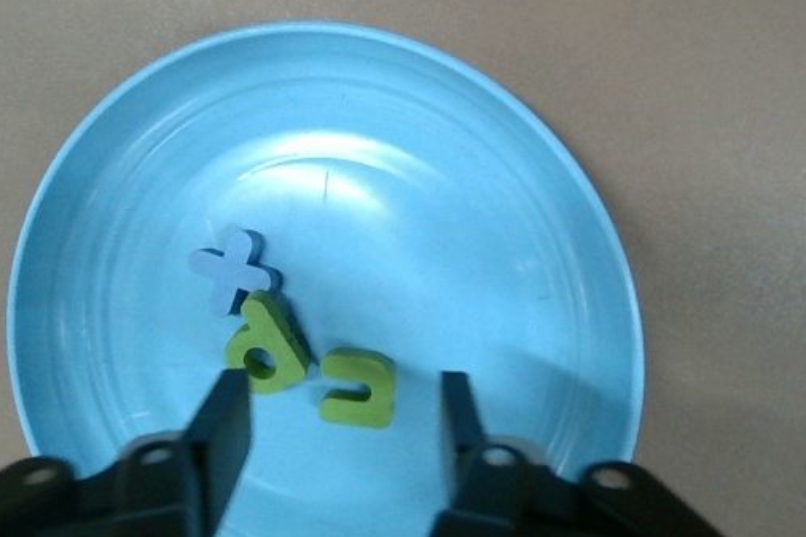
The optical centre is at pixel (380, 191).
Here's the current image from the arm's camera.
Prompt: Please provide the x, y, z coordinates, in inches, of the small green foam letter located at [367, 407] in a frame centered at the closed fingertips of the gripper and aligned with the camera (x right, y down, z forward).
Response: (0.2, 0.3, 1.3)

